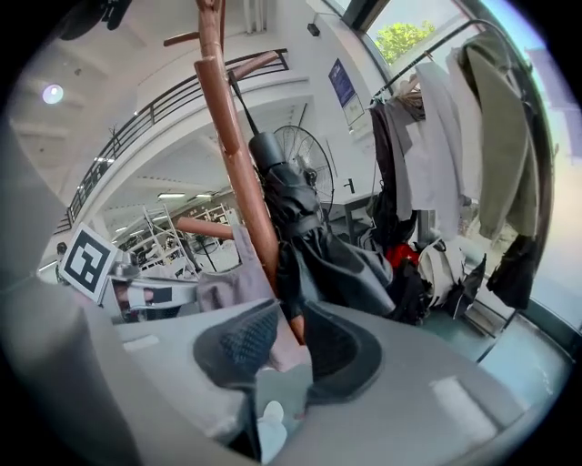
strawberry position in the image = not in frame
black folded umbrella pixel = 309,238
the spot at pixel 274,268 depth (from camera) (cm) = 17
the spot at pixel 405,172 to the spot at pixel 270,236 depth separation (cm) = 41
